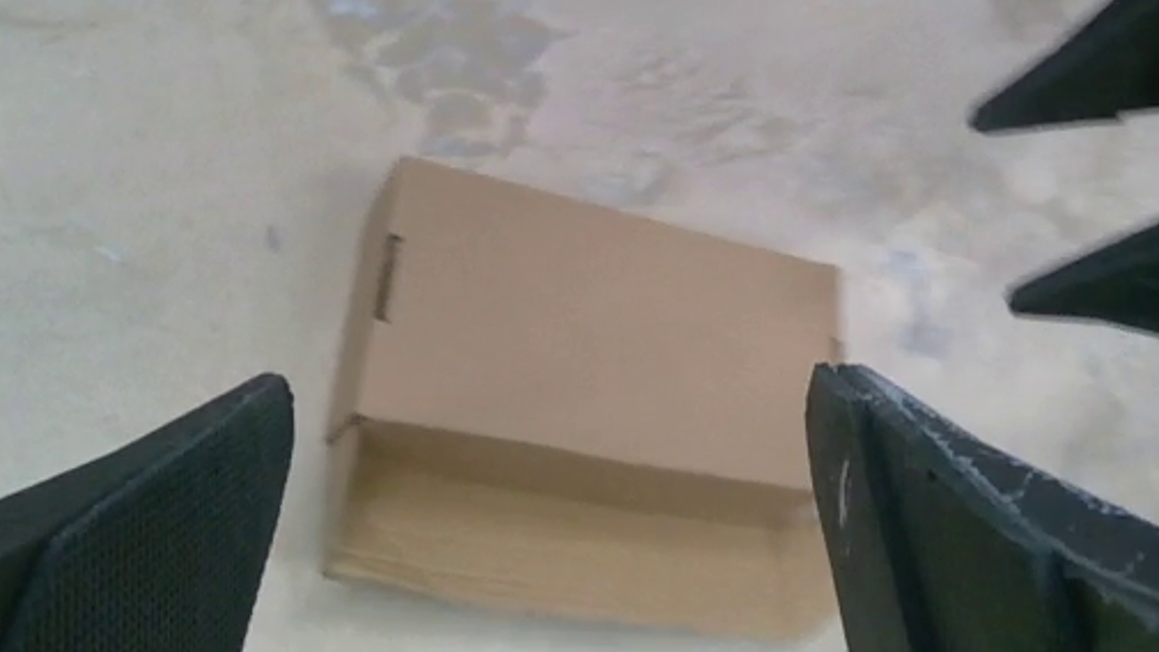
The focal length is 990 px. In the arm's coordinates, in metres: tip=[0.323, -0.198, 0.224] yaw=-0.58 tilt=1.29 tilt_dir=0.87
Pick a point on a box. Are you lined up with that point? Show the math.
Box: pixel (584, 347)
Spot straight below the gripper: (333, 533)
Offset right in the image ~ 0.070 m
Offset up in the image ~ 0.060 m
Image right, in the arm's axes = (cos(yaw), sin(yaw)) = (cos(-0.58), sin(-0.58)) = (0.836, -0.548)
Image up, in the arm's axes = (-sin(yaw), cos(yaw)) = (0.548, 0.836)
Move = offset right * image right + offset up * image up = 0.070 * (0.836, -0.548) + 0.060 * (0.548, 0.836) = (0.091, 0.012) m
New position = tip + move = (0.323, -0.198) + (0.091, 0.012) = (0.414, -0.186) m
Distance to move = sqrt(0.091**2 + 0.012**2) = 0.092 m
Lined up (within 0.02 m)? 0.092 >= 0.02, so no
